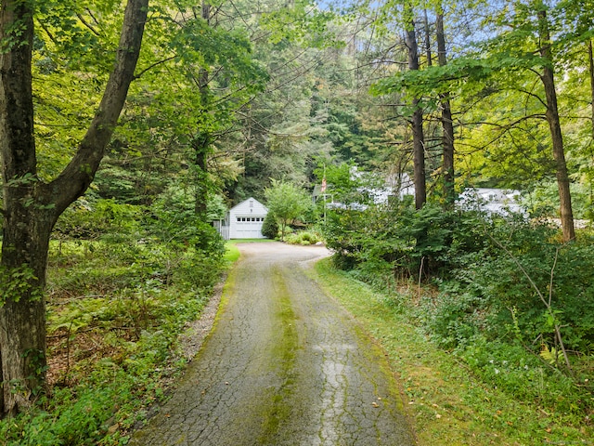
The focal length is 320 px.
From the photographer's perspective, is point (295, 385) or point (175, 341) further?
point (175, 341)

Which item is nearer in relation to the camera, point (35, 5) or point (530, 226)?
point (35, 5)

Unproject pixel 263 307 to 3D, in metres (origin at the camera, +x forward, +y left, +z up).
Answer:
(7.26, 0.77, -1.91)

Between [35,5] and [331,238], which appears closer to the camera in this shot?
[35,5]

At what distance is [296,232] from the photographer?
26.6m

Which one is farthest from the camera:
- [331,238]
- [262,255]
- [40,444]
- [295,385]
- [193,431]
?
[262,255]

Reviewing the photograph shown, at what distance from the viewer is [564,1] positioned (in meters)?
5.16

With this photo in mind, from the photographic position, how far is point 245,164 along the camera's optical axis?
3048 centimetres

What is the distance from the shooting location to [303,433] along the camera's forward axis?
121 inches

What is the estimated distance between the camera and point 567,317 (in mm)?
4250

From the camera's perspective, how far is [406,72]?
5.54 m

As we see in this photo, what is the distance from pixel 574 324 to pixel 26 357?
21.7 ft

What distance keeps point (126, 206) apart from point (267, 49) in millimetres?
12650

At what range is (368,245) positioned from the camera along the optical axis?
8961 millimetres

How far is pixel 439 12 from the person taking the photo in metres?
7.02

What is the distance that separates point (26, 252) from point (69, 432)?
1754 mm

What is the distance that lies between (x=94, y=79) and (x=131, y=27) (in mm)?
1159

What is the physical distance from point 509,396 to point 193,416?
3.48 metres

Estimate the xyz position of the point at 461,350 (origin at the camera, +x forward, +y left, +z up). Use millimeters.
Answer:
(4629, -2387, -1849)

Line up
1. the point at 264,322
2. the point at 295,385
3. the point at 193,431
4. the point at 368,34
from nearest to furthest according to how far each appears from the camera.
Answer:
the point at 193,431 → the point at 295,385 → the point at 264,322 → the point at 368,34

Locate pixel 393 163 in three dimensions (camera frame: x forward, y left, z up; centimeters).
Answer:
(1131, -340, 209)

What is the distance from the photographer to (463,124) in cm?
884

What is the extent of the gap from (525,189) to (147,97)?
881 centimetres
